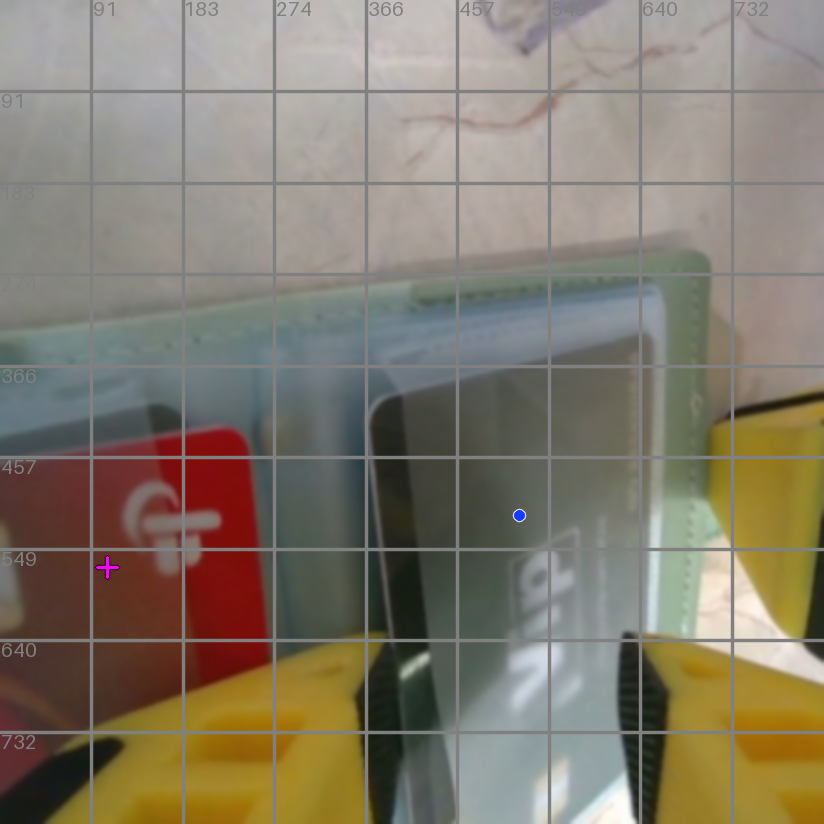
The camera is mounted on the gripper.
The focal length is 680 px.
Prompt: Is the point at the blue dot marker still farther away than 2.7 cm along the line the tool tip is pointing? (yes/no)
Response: No

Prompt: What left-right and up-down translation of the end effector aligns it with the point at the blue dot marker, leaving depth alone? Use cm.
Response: 0.1 cm to the right, 1.7 cm up

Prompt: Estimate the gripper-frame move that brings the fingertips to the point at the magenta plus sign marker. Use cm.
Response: 4.1 cm to the left, 2.9 cm up, 1.4 cm back

